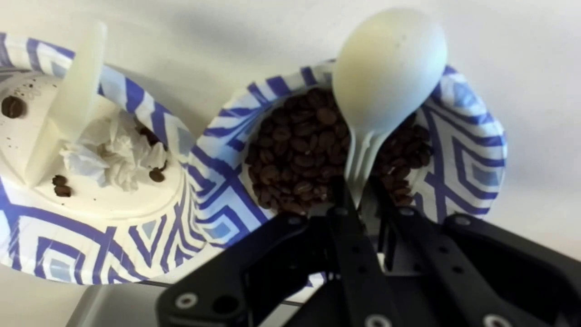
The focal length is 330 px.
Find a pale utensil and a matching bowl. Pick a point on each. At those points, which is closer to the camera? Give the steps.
Pale utensil: pixel (82, 86), depth ≈ 11.0 cm
Matching bowl: pixel (150, 247), depth ≈ 19.9 cm
Compare the depths: 11.0 < 19.9
Answer: pale utensil
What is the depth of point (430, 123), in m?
0.161
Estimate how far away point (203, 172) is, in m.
0.138
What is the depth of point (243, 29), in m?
0.143
